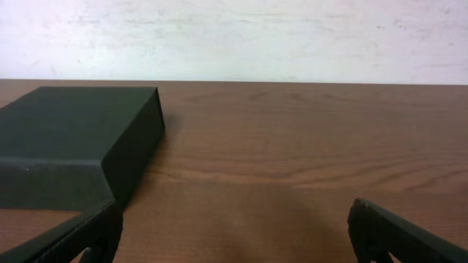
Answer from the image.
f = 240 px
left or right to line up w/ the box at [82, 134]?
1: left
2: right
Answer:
1
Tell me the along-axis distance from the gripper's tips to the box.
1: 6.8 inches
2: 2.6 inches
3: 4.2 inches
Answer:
1
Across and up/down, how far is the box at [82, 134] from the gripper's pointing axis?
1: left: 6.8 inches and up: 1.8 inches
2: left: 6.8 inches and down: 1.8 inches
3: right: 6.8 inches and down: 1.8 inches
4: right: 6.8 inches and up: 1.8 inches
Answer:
2
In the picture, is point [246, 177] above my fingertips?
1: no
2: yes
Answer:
2
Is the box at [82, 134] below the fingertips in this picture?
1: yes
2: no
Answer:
2
